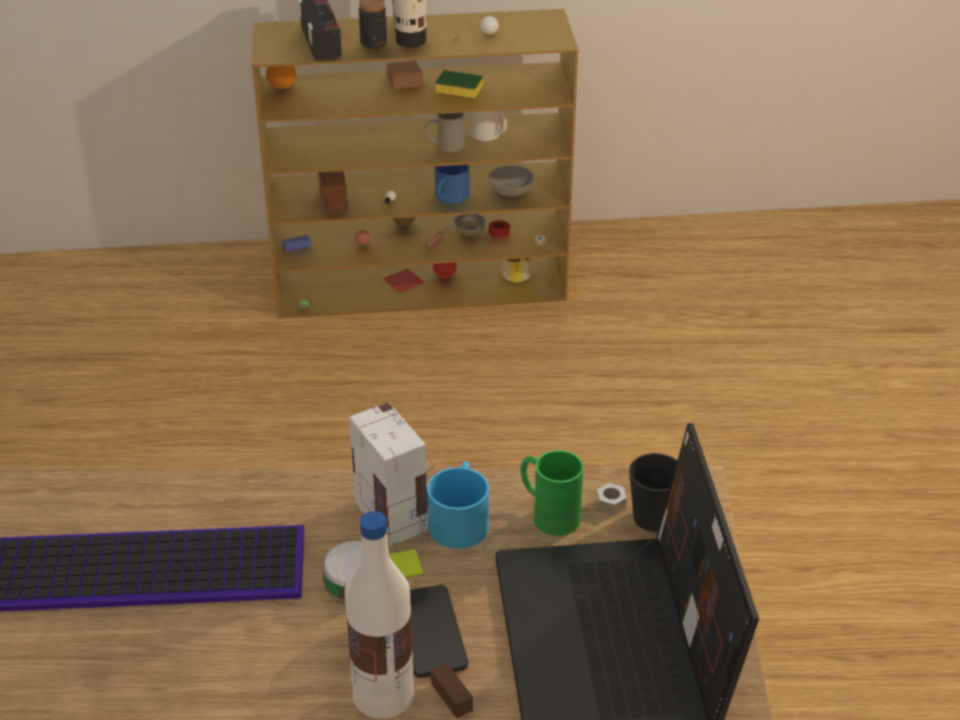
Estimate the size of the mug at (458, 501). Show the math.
True size ≈ 11.4 cm
Opposite edges: (458, 467), (458, 548)
Apparent size = 548 - 467 = 81 px
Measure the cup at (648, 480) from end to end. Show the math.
True size ≈ 10.3 cm
Opposite edges: (636, 524), (656, 453)
Apparent size = sqrt((656 - 636)^2 + (524 - 453)^2) = 74 px
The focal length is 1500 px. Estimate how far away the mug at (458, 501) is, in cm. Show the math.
Depth = focal length * true size / apparent size = 1500 * 11.4 / 81 = 211.1 cm
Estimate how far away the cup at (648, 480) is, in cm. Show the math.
Depth = focal length * true size / apparent size = 1500 * 10.3 / 74 = 208.8 cm
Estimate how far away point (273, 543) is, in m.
2.063
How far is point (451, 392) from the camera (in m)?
3.783
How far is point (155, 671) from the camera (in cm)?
190.7
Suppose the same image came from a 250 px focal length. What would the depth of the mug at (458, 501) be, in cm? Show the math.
Depth = focal length * true size / apparent size = 250 * 11.4 / 81 = 35.2 cm
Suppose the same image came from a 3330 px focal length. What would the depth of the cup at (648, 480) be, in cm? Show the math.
Depth = focal length * true size / apparent size = 3330 * 10.3 / 74 = 463.5 cm
